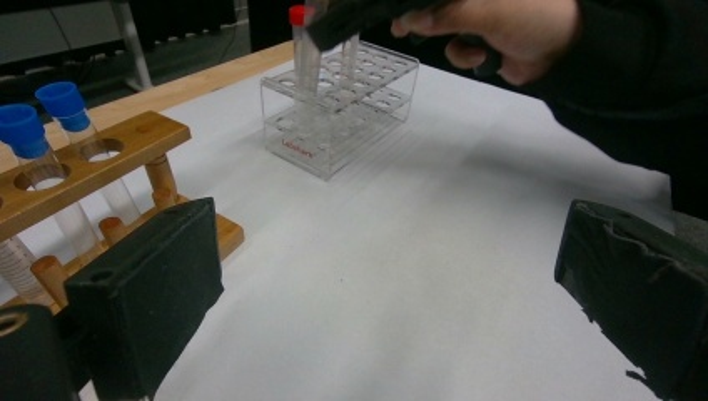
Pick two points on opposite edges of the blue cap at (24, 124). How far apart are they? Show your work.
Real size ≈ 2.3 cm
Edges: (24, 104), (24, 157)
Size in the image = 157 − 104 = 53 px
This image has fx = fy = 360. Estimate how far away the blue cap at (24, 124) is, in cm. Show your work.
Distance = focal length × real size ÷ size in the image = 360 × 2.3 ÷ 53 = 15.6 cm
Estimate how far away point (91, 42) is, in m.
1.472
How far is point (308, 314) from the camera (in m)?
0.229
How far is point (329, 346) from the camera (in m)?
0.214
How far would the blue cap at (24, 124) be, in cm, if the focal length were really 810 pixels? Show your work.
Distance = focal length × real size ÷ size in the image = 810 × 2.3 ÷ 53 = 35.2 cm
